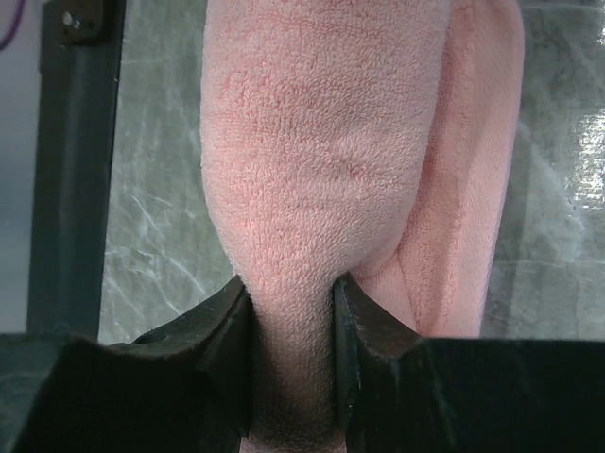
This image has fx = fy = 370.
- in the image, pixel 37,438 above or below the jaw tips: below
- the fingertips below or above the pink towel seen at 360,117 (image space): below
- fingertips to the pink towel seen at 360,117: 2.6 inches
